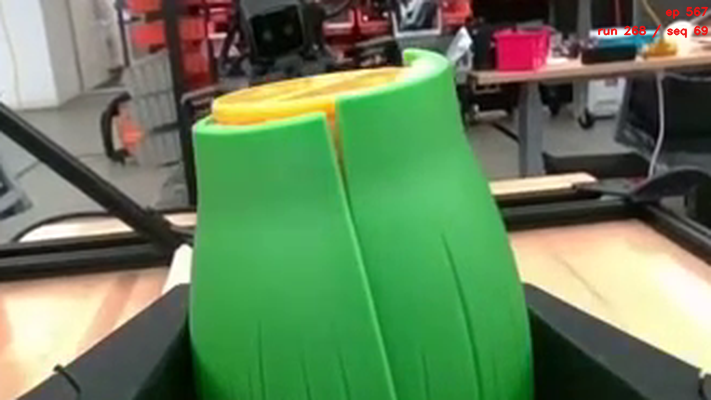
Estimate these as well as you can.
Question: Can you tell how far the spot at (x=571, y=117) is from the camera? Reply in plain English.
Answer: It's roughly 3.71 m from the lens.

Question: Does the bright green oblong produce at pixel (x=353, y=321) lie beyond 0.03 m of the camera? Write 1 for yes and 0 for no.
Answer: 1

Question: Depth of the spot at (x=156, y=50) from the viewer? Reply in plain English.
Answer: Looks like 2.44 m.

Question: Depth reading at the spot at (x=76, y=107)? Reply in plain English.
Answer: Around 4.59 m.

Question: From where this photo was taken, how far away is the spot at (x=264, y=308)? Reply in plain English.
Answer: It's roughly 0.08 m from the lens.

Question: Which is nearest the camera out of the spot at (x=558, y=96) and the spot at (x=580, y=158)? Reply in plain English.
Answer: The spot at (x=580, y=158) is closest.

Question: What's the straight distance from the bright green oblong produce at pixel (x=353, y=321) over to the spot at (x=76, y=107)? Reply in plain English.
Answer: Close to 4.94 m.

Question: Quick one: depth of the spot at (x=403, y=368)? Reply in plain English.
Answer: Close to 0.07 m.

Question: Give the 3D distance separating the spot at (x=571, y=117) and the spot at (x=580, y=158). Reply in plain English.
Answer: ~1.20 m

